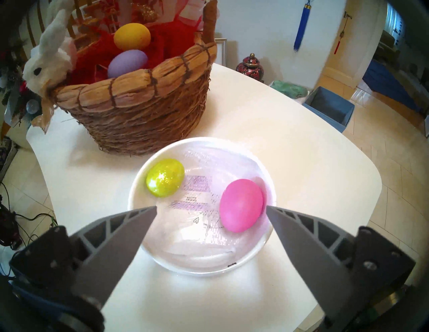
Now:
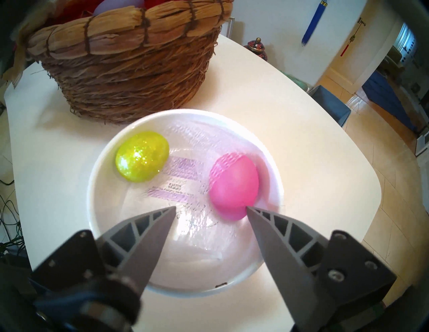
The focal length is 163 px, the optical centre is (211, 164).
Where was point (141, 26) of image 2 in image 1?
[151, 84]
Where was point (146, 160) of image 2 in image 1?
[168, 179]
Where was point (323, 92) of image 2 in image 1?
[323, 92]
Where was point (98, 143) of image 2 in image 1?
[127, 172]
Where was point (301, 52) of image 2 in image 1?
[295, 58]
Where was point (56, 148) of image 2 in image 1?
[91, 180]
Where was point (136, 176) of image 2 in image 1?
[162, 192]
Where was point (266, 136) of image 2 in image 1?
[263, 147]
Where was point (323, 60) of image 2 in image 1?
[317, 62]
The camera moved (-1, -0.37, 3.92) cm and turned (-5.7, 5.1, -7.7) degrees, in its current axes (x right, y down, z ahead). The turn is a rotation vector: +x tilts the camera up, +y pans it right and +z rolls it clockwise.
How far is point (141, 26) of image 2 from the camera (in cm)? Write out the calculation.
In image 1: (151, 84)
Lens distortion: too large to triangulate
Depth: about 9.4 cm
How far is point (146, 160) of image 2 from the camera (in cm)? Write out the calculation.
In image 1: (168, 179)
Lens distortion: small
Corrected for the turn = (168, 179) rotated by (5.7, -5.1, 7.7) degrees = (152, 156)
Shift in x = 152 - 146 = 6 px, too small to triangulate
Depth: about 11.6 cm
